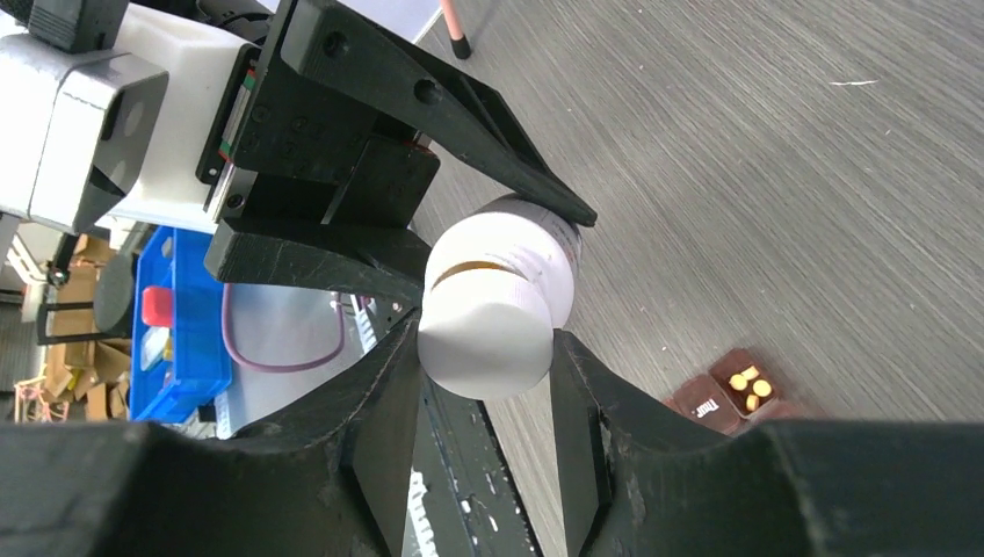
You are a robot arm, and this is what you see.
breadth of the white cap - 37 mm.
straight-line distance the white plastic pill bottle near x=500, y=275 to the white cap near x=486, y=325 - 14 mm.
